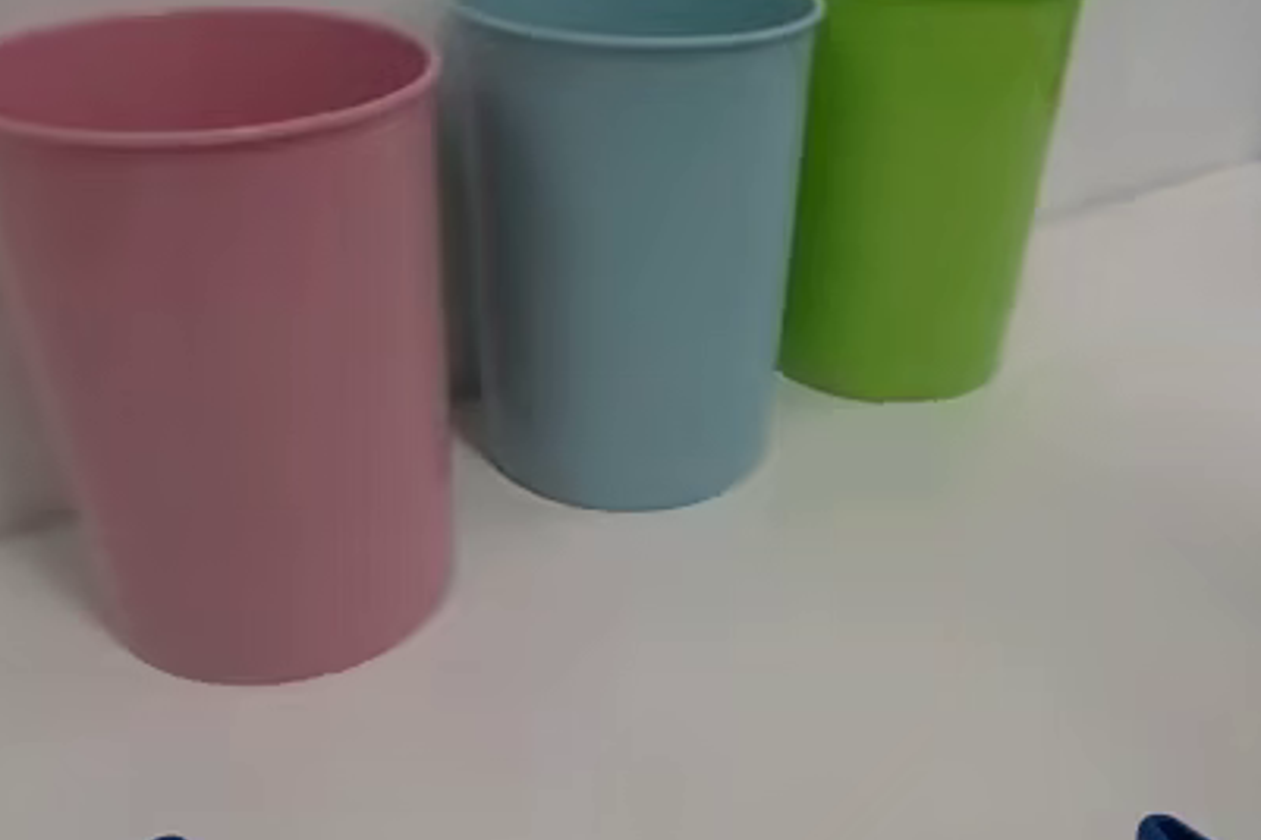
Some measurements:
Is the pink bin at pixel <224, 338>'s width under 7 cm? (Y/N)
N

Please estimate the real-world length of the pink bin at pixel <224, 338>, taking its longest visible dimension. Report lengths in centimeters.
about 26.8 cm

